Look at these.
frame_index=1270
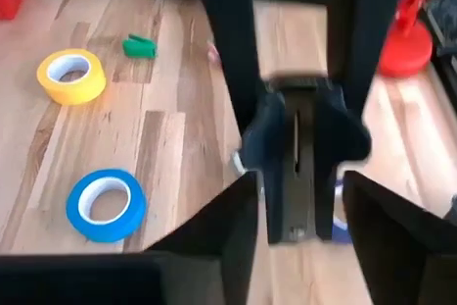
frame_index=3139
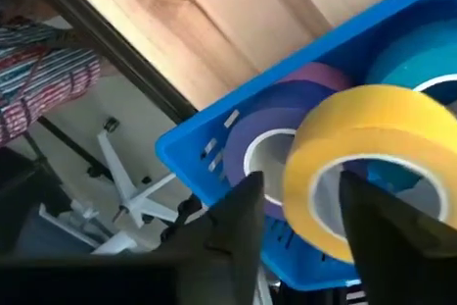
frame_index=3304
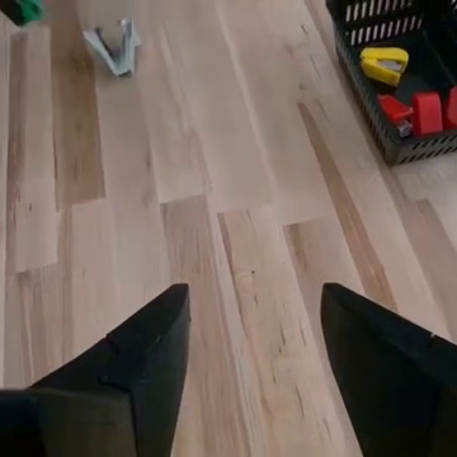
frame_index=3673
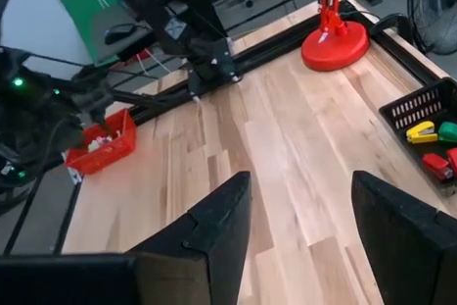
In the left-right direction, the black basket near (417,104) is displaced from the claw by 19.7 cm right.
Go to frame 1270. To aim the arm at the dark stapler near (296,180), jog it 0.5 cm left and 0.9 cm up.
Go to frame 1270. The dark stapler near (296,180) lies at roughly 9.2 cm from the camera.
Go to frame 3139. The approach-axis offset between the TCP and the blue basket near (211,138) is 5.9 cm.
